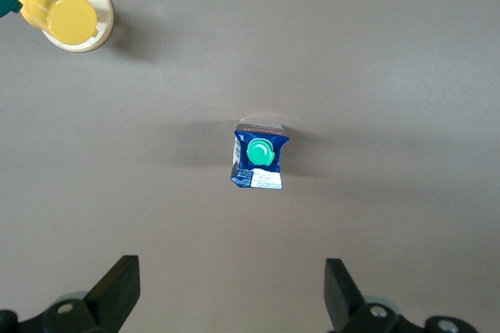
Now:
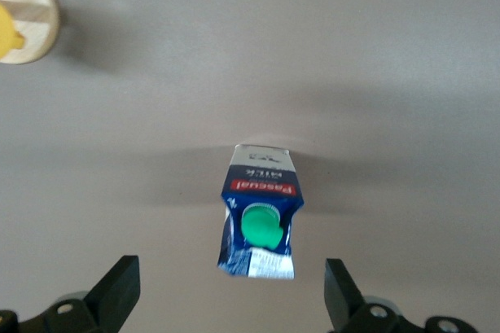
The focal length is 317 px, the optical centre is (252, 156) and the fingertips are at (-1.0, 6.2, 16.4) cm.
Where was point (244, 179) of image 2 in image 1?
[249, 127]
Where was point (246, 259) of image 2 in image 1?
[249, 175]
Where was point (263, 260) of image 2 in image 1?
[261, 177]
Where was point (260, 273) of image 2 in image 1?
[259, 185]
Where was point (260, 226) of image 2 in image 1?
[259, 151]
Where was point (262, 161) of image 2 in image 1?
[261, 124]
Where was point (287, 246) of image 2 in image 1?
[277, 166]
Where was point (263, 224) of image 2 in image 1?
[261, 150]
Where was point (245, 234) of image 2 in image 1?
[249, 157]
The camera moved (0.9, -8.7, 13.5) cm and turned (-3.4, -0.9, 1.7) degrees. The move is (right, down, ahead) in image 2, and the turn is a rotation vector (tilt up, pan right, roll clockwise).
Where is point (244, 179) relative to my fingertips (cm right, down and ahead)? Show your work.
Same point in image 1: (249, 127)
Lens distortion: small
With the camera's turn undone = (249, 127) rotated by (3.4, 0.9, -1.7) degrees = (253, 108)
Parallax in y = 108 - 179 = -71 px
Pixels from centre = 108 - 156 = -48 px
Depth = (focal length × move down - pixels from centre × move ahead) / parallax = (317 × (-8.7) - (-48) × 13.5) / (-71) = (-2757.9 - (-648)) / (-71) = -2109.9 / (-71) = 29.7 cm
Right of the camera = (x - centre x) × depth / focal length = (244 - 252) × 29.7 / 317 = -0.7 cm
Down from the camera = (y - centre y) × depth / focal length = (179 - 156) × 29.7 / 317 = 2.2 cm
Offset = (right, down, depth) - fingertips = (-0.7, 2.2, 29.7) - (-1.0, 6.2, 16.4) = (0.3, -4.0, 13.3) cm
Between the fingers? no
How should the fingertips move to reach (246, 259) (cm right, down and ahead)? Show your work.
Same point in image 1: (249, 175)
Lens distortion: small
With the camera's turn undone = (249, 175) rotated by (3.4, 0.9, -1.7) degrees = (254, 156)
Parallax in y = 156 - 259 = -103 px
Pixels from centre = 156 - 156 = 0 px
Depth = (focal length × move down - pixels from centre × move ahead) / parallax = (317 × (-8.7) - 0 × 13.5) / (-103) = (-2757.9 - 0) / (-103) = -2757.9 / (-103) = 26.8 cm
Right of the camera = (x - centre x) × depth / focal length = (246 - 252) × 26.8 / 317 = -0.5 cm
Down from the camera = (y - centre y) × depth / focal length = (259 - 156) × 26.8 / 317 = 8.7 cm
Offset = (right, down, depth) - fingertips = (-0.5, 8.7, 26.8) - (-1.0, 6.2, 16.4) = (0.5, 2.5, 10.4) cm
Between the fingers? no
